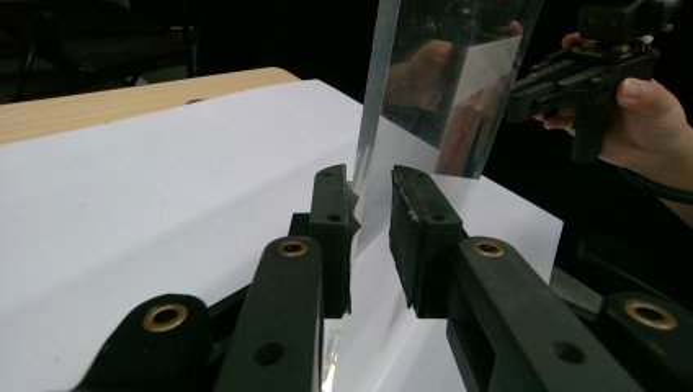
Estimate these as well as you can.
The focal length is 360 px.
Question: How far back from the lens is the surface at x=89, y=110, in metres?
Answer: 0.43 metres

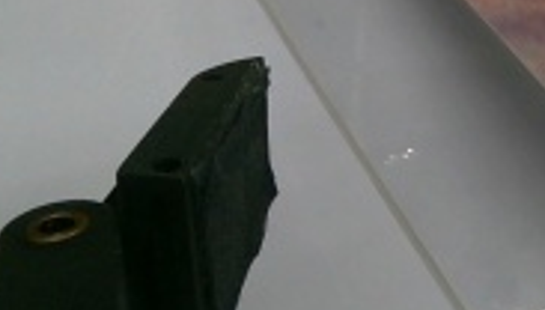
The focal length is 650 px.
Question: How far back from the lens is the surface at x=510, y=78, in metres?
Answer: 0.24 metres

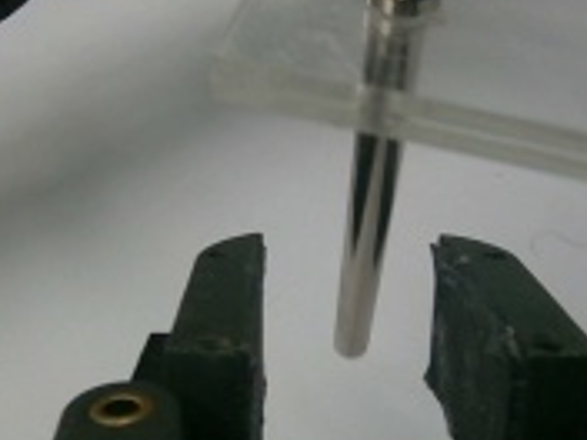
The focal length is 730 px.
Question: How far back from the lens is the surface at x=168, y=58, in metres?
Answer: 0.35 metres

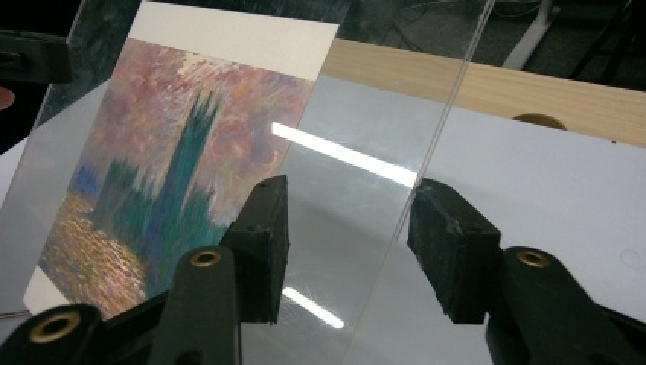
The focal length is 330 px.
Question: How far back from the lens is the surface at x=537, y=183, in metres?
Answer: 0.25 metres

